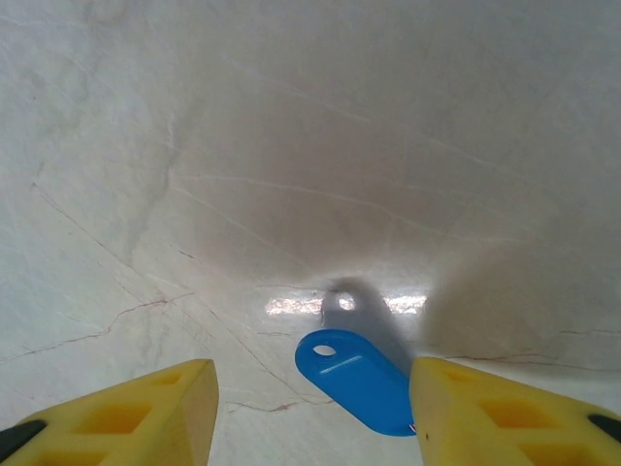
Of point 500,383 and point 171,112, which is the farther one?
point 171,112

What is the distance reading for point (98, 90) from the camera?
10.1 centimetres

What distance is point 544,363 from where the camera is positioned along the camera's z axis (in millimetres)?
89

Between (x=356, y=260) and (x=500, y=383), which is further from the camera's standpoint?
(x=356, y=260)

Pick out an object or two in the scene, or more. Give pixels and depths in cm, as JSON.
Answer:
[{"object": "pale marbled table", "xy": [292, 146], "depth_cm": 8.9}]

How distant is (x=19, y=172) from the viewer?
126mm

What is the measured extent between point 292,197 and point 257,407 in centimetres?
8.1

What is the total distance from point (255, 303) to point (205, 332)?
0.026 m

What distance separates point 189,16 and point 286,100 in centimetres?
2.9

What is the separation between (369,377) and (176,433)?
1.93 inches

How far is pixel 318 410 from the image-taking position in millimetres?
123

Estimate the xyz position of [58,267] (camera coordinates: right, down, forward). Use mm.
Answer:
(-92, 12, 140)

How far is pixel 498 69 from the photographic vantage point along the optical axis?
69 mm

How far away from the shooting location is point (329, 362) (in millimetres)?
96

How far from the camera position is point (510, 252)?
82 millimetres

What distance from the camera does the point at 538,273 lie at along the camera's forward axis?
0.081 meters

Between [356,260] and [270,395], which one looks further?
[270,395]

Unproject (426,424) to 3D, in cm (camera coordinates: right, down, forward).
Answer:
(2.6, 4.1, 8.2)
